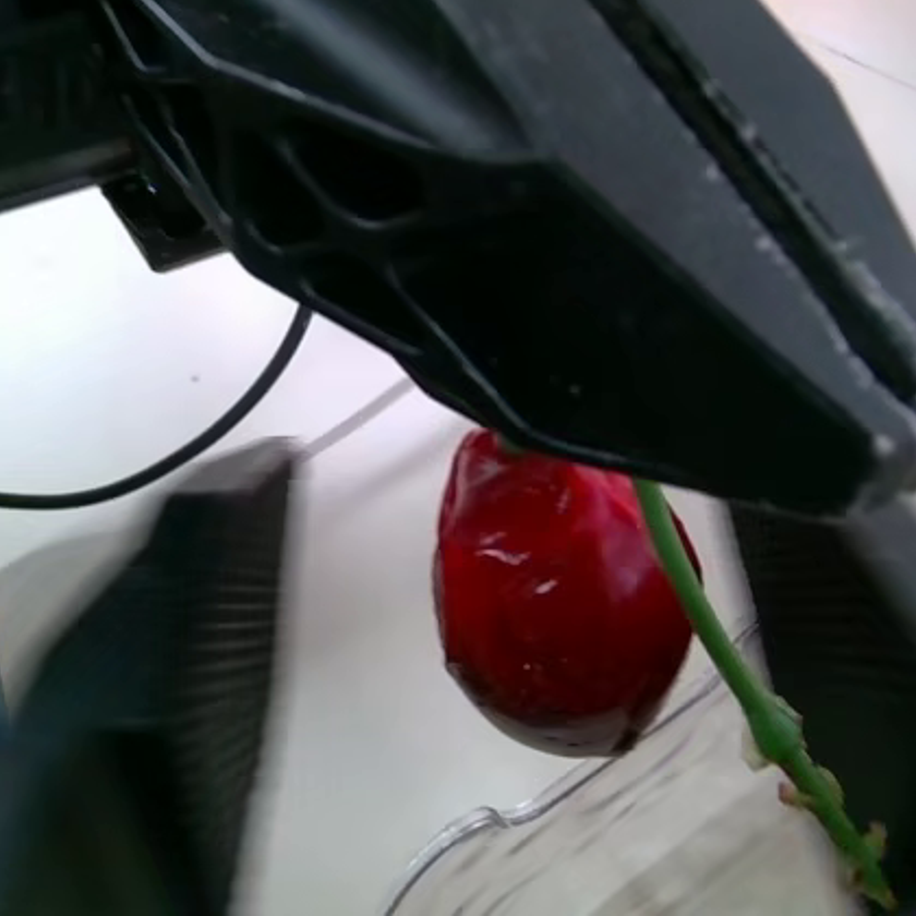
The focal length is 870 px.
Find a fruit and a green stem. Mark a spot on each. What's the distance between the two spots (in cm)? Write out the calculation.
Fruit: at (561, 620), depth: about 7.4 cm
Green stem: at (773, 725), depth: about 7.7 cm
Difference across the image: about 2.2 cm
Depth difference = 7.7 - 7.4 = 0.3 cm
Total distance = sqrt(difference across the image^2 + depth difference^2) = sqrt(2.2^2 + 0.3^2) = 2.2 cm
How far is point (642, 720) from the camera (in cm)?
7.6
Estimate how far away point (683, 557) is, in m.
0.074
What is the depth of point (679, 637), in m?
0.075
